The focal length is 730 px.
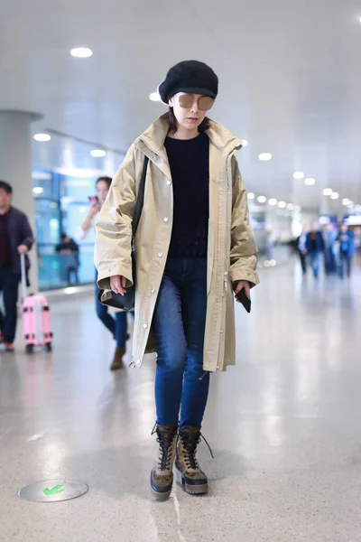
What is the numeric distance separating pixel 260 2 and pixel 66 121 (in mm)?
7278

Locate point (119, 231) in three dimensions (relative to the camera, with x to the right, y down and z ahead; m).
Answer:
(-0.28, -0.18, 3.30)

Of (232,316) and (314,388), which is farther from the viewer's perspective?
(314,388)

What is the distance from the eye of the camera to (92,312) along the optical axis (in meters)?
13.3

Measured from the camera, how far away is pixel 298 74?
33.2 feet

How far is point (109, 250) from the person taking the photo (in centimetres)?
327

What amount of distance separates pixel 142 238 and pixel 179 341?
511 mm

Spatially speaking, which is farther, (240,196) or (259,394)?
(259,394)

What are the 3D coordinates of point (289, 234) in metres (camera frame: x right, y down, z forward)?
(8.62, -2.90, 57.66)

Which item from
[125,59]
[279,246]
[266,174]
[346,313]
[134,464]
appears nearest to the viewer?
[134,464]

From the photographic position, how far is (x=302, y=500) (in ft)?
10.6

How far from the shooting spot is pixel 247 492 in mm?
3334

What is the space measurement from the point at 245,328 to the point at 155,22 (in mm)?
4168

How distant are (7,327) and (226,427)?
13.9ft

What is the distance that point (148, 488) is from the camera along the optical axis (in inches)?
135

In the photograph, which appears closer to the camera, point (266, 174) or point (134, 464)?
point (134, 464)

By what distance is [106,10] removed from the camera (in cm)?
713

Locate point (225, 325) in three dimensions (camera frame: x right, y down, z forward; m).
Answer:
(0.21, 0.26, 3.42)

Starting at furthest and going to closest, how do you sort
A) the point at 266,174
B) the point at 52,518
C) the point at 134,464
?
the point at 266,174 → the point at 134,464 → the point at 52,518

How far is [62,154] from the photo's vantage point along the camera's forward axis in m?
18.2

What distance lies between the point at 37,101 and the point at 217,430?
28.0ft

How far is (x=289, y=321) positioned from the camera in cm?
1048

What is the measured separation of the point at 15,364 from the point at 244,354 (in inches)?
90.3
